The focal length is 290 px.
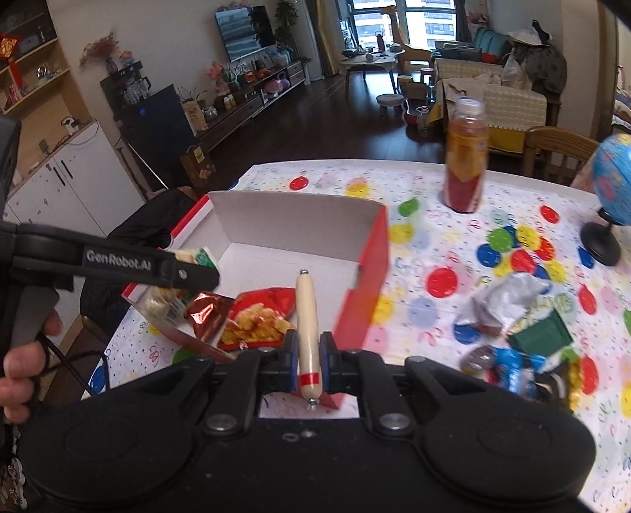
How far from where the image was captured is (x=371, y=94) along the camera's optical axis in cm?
301.4

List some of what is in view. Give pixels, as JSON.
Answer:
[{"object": "sausage stick", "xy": [307, 332]}]

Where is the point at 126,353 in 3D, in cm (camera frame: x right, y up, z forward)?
(-28.9, -13.4, 38.6)

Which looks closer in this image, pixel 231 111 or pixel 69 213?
pixel 69 213

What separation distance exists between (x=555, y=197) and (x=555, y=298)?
0.249 m

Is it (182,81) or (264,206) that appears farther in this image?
(182,81)

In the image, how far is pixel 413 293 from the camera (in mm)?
355

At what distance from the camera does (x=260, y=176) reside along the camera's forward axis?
2.079 feet

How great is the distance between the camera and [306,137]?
2.469m

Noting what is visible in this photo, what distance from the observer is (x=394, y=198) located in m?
0.483

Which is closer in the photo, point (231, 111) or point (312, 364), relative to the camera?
point (312, 364)

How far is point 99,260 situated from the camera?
104mm

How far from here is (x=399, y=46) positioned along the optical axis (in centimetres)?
296.9

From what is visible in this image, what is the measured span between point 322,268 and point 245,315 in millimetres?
145

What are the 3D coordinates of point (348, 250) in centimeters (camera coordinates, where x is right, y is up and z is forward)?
(5.2, 2.4, 39.7)

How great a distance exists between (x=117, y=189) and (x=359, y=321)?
2006mm

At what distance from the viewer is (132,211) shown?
180.2 centimetres
